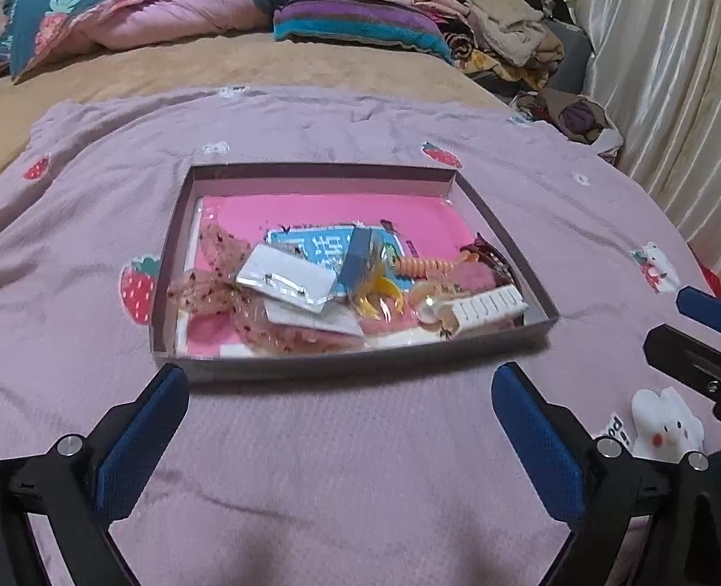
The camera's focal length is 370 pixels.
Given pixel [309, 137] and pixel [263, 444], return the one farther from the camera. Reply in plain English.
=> Looks like pixel [309, 137].
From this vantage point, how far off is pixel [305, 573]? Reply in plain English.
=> Its depth is about 0.162m.
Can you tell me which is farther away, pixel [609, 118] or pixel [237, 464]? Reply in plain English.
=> Pixel [609, 118] is the more distant one.
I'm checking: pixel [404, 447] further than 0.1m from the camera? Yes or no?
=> yes
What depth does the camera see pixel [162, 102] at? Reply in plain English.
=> About 0.479m from the camera.
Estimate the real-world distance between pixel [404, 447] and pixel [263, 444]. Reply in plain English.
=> The distance is about 0.088m.
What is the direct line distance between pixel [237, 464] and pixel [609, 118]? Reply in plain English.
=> Best guess: 2.042m.
